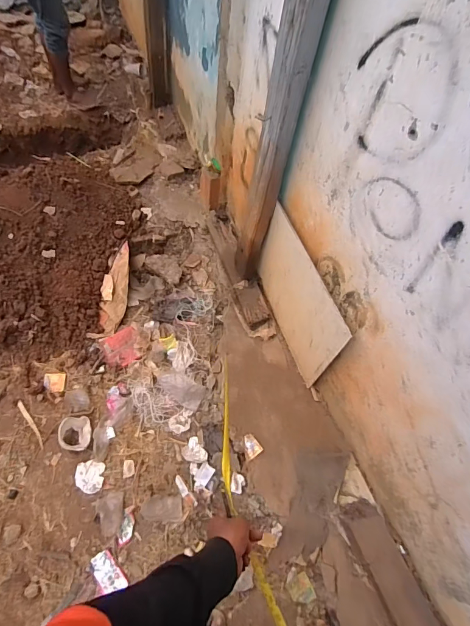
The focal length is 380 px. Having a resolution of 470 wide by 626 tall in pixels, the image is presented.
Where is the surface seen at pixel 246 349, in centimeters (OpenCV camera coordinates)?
(5.2, 15.9, 166.6)

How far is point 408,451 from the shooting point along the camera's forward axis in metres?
1.103

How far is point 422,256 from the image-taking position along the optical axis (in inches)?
33.34

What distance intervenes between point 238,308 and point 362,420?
0.716m

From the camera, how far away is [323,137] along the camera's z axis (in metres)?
1.066

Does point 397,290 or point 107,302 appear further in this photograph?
point 107,302

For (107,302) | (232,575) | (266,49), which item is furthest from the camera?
(107,302)

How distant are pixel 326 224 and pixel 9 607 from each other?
1.587m

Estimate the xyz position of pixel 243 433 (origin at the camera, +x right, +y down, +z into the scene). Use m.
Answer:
(0.032, 0.468, 1.481)

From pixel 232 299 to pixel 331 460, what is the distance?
0.788 meters

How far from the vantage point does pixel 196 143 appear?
222.7 centimetres

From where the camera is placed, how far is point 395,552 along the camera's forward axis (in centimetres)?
123.7

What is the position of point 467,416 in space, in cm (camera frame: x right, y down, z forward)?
(51.6, 22.9, 84.5)

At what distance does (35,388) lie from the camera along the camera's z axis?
62.76 inches

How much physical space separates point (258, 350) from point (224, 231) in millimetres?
655

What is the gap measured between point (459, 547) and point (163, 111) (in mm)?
2672

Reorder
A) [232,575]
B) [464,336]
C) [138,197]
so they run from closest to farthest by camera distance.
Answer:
[232,575] → [464,336] → [138,197]

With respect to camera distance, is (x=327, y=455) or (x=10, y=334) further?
(x=10, y=334)

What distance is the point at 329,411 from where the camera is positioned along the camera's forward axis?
4.987ft

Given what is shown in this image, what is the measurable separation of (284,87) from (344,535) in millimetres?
1422

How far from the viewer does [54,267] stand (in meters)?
1.803

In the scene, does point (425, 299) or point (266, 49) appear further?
point (266, 49)

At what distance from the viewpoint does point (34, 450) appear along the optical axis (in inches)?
57.54
